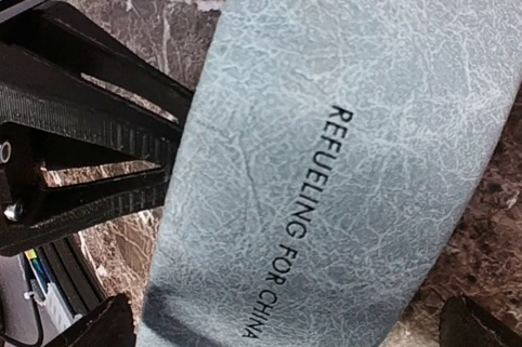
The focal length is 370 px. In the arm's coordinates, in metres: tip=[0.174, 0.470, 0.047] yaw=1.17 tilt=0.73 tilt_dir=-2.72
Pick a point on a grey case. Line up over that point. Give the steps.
Grey case: pixel (368, 53)
Spot straight below the gripper: (287, 322)
Error right in the image ~ 0.027 m
Error up in the image ~ 0.067 m
Image right, in the arm's axes = (cos(yaw), sin(yaw)) = (cos(1.17), sin(1.17)) = (0.390, 0.921)
Image up, in the arm's axes = (-sin(yaw), cos(yaw)) = (-0.921, 0.390)
Move = error right * image right + error up * image up = 0.027 * (0.390, 0.921) + 0.067 * (-0.921, 0.390) = (-0.051, 0.051) m
New position = tip + move = (0.174, 0.470) + (-0.051, 0.051) = (0.123, 0.521) m
Length of the move = sqrt((-0.051)**2 + 0.051**2) = 0.072 m
Lined up to begin with (within 0.02 m)? 0.072 >= 0.02, so no
